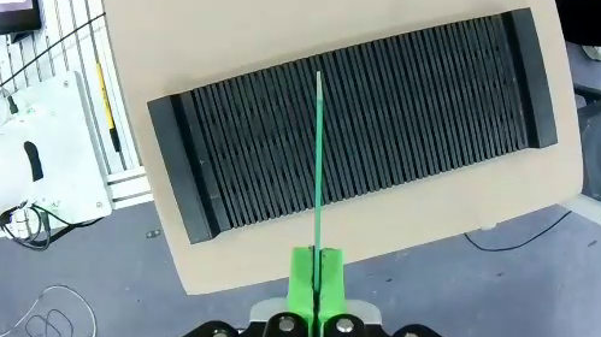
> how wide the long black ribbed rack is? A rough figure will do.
around 17 centimetres
